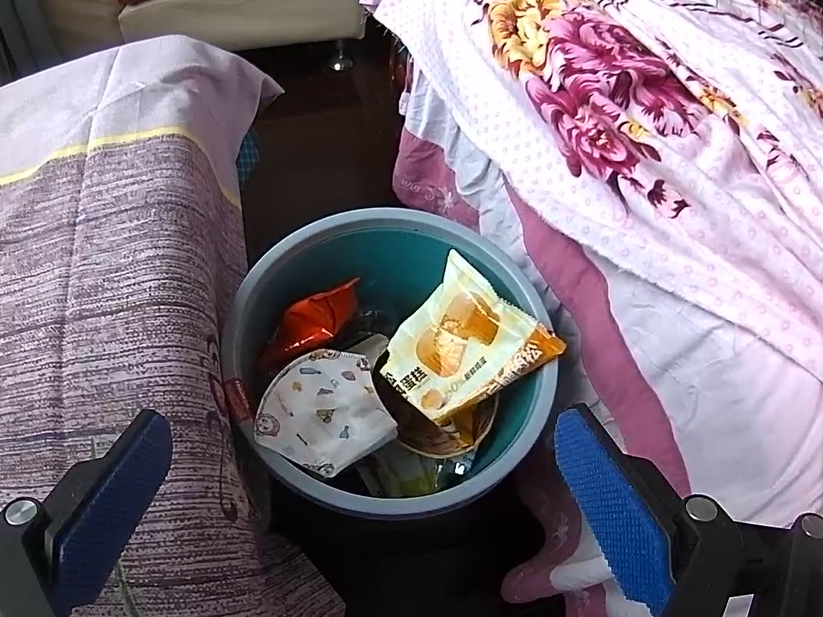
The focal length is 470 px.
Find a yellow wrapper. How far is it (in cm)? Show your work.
Position in the image: (467, 344)
Edge pixels: (416, 408), (505, 302)
Size in pixels = √((505 - 416)² + (408 - 302)²) = 138 px
Real size ≈ 10.0 cm
Depth = focal length × real size / size in pixels = 470 × 10.0 / 138 = 34.1 cm
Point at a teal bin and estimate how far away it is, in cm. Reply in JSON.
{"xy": [395, 251], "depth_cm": 40.1}
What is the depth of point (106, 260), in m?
0.288
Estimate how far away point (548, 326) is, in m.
0.327
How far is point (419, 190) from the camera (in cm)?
70.8
